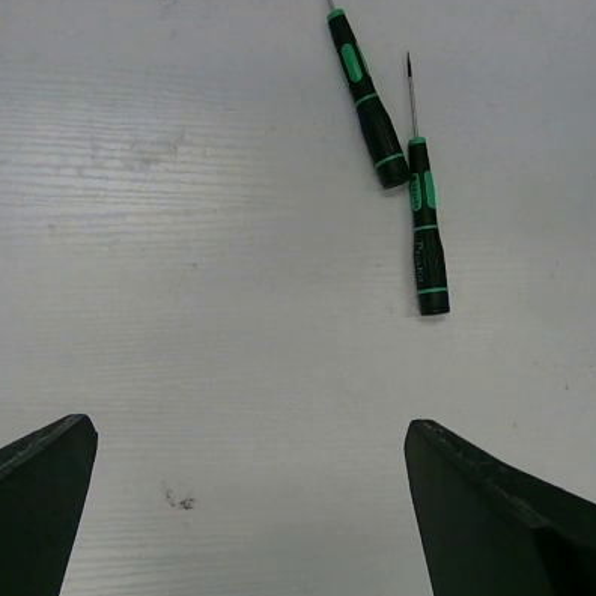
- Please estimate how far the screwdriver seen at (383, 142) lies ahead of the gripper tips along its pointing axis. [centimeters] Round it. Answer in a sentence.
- The approach-axis offset between the TCP and the screwdriver seen at (383, 142) is 21 centimeters.
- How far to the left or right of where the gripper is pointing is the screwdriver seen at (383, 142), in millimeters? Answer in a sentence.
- The lateral offset of the screwdriver seen at (383, 142) from the gripper fingertips is 64 millimeters right.
